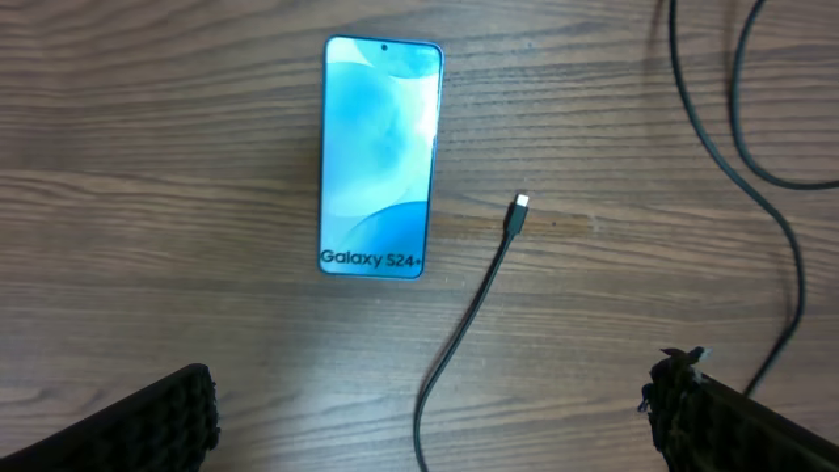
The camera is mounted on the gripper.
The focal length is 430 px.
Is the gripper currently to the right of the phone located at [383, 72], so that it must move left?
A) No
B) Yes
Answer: B
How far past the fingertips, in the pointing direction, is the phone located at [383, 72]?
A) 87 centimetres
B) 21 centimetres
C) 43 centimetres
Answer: B
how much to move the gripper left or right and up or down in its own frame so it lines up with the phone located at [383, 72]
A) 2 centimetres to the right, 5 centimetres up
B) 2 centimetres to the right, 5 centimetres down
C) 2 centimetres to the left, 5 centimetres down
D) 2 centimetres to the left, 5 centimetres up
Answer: D
